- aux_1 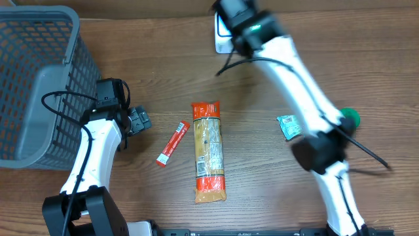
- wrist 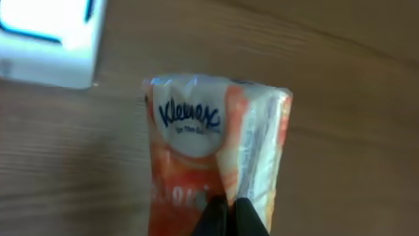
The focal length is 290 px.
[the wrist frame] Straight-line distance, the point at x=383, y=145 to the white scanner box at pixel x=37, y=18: 493 mm.
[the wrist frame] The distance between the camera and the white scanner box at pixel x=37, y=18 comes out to 252 mm.
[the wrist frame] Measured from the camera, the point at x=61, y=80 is 300 mm away.
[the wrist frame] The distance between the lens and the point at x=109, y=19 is 343 mm.
